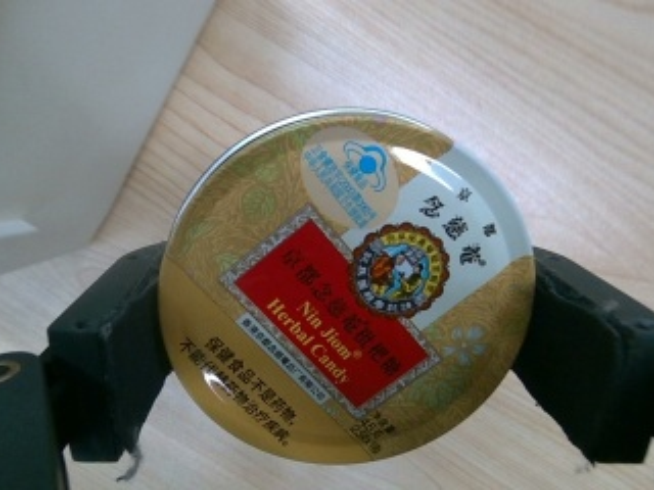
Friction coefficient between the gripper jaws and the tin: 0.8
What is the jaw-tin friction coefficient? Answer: 0.8
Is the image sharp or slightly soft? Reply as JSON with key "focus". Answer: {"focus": "slightly soft"}
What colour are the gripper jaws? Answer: Black
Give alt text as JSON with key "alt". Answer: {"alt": "A round Nin Jiom Herbal Candy tin held between two black gripper jaws above a light wood-grain surface"}
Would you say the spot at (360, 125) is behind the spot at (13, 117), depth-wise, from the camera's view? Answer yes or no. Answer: no
